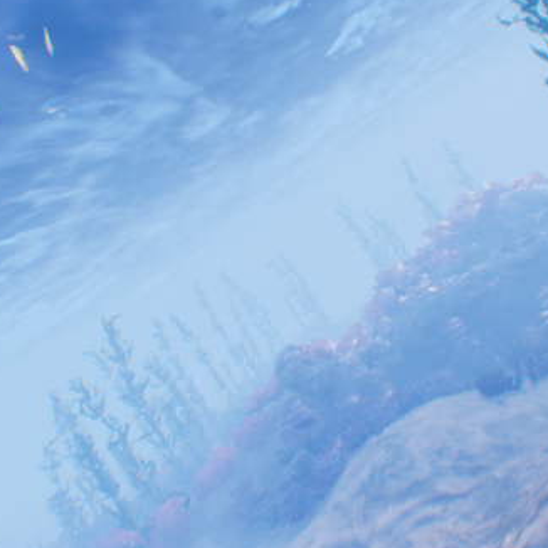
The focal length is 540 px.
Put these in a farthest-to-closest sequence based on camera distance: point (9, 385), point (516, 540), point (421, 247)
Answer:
1. point (9, 385)
2. point (421, 247)
3. point (516, 540)

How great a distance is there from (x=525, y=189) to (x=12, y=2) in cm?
2000

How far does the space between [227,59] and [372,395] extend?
1149 cm

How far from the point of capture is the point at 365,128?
151 feet

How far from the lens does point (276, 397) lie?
2036 centimetres

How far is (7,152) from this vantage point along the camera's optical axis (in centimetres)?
1466

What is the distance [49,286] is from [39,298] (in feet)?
7.11

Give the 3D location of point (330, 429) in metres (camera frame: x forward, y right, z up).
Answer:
(16.42, 1.75, -4.44)

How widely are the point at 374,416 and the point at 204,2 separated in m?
12.2

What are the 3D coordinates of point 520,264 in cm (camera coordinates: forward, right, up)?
(1895, 903, 39)

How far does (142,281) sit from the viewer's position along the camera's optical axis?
57.7 m

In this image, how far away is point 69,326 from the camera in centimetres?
5883

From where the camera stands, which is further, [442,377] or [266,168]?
[266,168]

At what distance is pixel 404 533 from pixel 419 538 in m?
0.47

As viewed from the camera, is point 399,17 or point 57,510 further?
point 57,510

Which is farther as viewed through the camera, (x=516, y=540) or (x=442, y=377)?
(x=442, y=377)

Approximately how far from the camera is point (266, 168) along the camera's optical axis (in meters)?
37.5

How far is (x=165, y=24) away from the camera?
41.3ft

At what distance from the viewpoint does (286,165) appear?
40.9 meters

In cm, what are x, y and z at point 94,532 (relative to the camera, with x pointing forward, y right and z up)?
(2748, -802, -1159)

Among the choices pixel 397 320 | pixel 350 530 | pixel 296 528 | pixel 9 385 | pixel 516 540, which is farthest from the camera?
pixel 9 385

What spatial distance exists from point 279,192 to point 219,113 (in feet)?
108

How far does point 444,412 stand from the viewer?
13.1m
